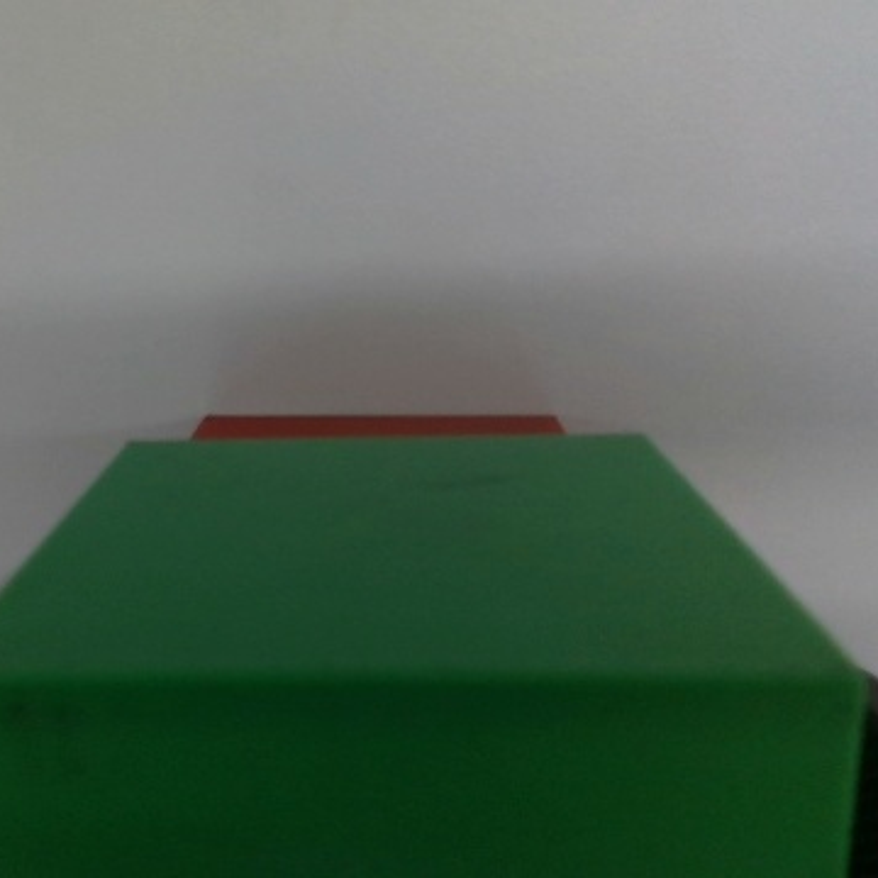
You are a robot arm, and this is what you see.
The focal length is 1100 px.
I'm the arm. In my wrist camera, how far is the green cube above or below where I'm pointing? (Unit: inches) A rough figure will do. Use signs: + is up. -> 1
